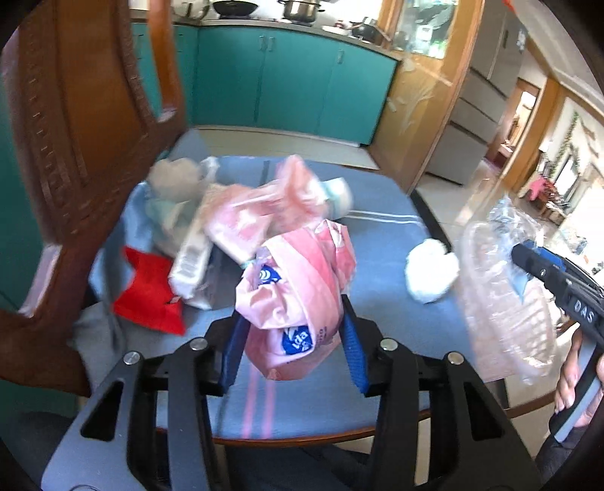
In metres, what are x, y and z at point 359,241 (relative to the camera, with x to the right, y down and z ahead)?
(0.084, -0.001, 0.284)

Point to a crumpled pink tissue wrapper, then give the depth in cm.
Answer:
(298, 298), 9.1 cm

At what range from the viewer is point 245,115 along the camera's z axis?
1.35 meters

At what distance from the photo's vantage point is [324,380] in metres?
0.17

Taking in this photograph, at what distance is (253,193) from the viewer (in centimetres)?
19.1

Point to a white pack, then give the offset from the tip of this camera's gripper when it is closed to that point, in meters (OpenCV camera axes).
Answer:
[188,260], offset (-0.083, -0.021, 0.042)

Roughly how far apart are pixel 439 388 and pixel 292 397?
12.9cm

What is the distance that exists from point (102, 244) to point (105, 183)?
5.5 centimetres

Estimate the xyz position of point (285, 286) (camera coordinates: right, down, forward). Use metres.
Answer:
(-0.003, 0.018, 0.095)

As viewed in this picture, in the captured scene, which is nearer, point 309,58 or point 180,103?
point 180,103

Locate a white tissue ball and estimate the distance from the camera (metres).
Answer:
(430,272), 0.219 metres

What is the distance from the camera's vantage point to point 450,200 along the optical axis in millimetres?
1420

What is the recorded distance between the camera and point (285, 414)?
14.0cm

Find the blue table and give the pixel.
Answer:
(380, 320)

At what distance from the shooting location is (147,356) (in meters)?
0.15

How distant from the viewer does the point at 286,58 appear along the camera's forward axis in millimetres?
1069

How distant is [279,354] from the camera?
0.10m

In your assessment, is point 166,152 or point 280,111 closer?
point 166,152

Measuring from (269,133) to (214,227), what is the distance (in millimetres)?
1481

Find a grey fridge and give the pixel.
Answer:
(487, 101)

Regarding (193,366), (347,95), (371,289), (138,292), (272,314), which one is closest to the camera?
(193,366)

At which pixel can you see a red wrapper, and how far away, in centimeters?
[150,295], 16.3 centimeters

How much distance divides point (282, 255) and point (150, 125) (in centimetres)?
25.5
